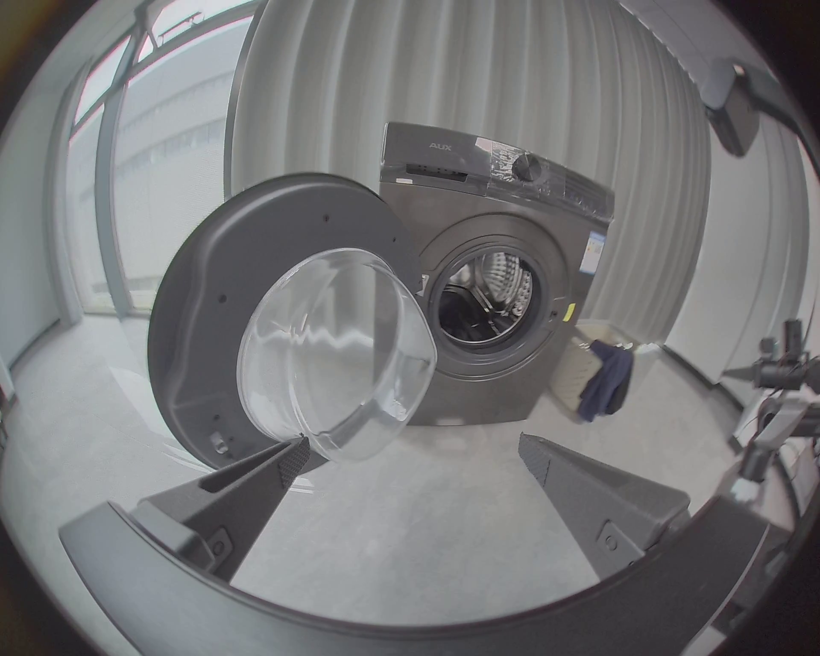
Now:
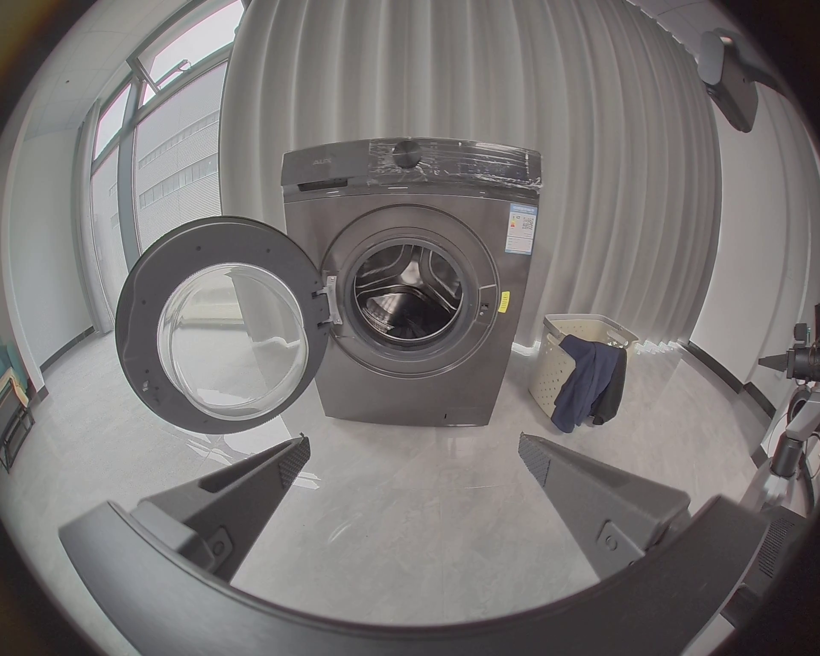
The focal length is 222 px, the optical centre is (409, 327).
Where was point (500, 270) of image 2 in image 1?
[572, 285]
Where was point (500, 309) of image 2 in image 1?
[565, 318]
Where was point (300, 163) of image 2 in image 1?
[411, 141]
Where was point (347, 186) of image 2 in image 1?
[464, 182]
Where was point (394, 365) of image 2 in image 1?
[464, 368]
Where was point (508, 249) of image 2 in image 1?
[581, 268]
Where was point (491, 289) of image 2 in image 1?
[562, 300]
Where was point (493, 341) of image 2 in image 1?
[552, 345]
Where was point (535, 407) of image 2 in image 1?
[557, 401]
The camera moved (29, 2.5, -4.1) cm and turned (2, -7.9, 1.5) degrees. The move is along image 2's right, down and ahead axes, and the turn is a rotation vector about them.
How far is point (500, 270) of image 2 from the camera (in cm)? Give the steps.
In image 1: (572, 285)
Lens distortion: too large to triangulate
Depth by eye ≈ 49.0 cm
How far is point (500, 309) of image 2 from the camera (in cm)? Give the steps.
In image 1: (565, 318)
Lens distortion: too large to triangulate
Depth by eye ≈ 53.2 cm
